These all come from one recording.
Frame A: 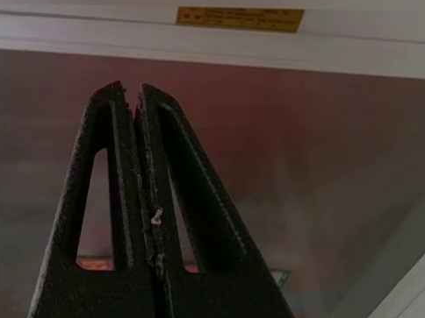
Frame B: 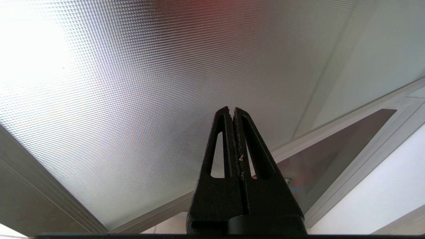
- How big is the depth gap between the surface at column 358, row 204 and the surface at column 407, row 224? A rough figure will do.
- 17 cm
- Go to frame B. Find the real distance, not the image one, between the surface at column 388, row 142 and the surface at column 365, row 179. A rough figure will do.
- 17 cm
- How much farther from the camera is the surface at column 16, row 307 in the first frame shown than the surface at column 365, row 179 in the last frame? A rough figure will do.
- 15 cm
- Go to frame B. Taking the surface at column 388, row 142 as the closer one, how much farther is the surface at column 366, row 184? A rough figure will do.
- 12 cm
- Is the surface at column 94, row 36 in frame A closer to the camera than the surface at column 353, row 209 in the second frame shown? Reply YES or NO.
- YES
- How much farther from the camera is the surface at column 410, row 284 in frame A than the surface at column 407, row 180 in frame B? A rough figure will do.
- 25 cm
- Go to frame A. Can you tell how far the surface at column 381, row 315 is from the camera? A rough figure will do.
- 80 cm
